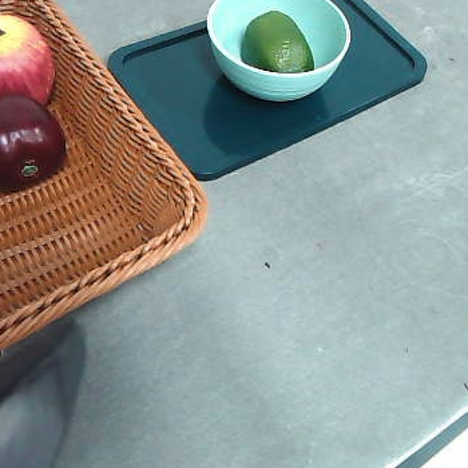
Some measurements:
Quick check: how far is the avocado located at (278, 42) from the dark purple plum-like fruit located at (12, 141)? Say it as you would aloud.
Nine inches
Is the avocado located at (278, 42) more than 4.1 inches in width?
Nope
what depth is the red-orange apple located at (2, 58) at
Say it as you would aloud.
Seventeen inches
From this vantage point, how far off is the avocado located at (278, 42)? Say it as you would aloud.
Twenty inches
